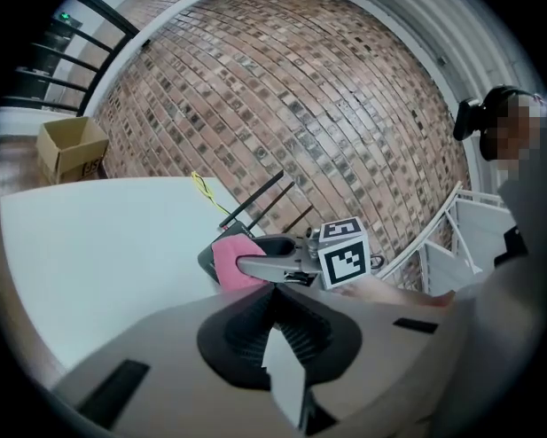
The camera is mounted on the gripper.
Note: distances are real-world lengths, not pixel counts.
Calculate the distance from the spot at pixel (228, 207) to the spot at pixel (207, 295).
Roughly 12.8 in in a straight line.
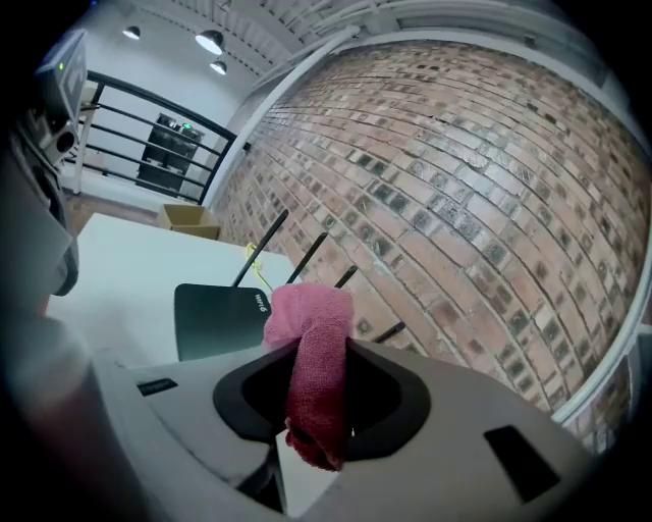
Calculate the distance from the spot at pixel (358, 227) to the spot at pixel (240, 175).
Roughly 51.7 in in a straight line.
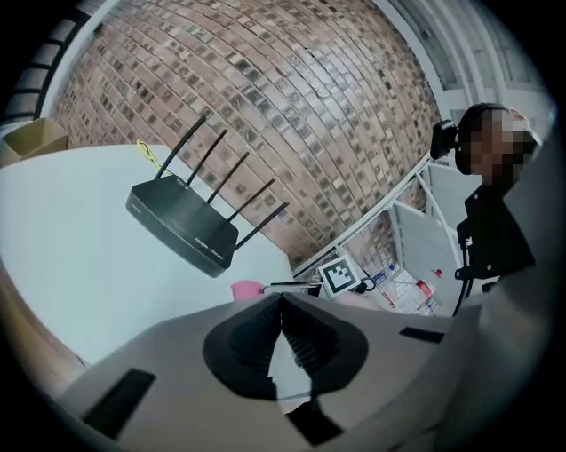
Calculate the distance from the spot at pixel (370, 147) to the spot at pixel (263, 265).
Roughly 30.2 in in a straight line.
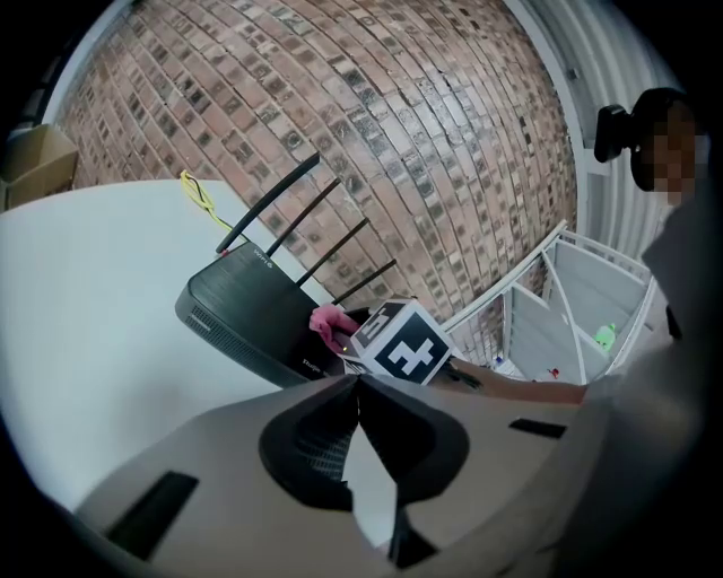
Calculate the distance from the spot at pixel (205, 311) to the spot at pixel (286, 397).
Roughly 5.1 in in a straight line.
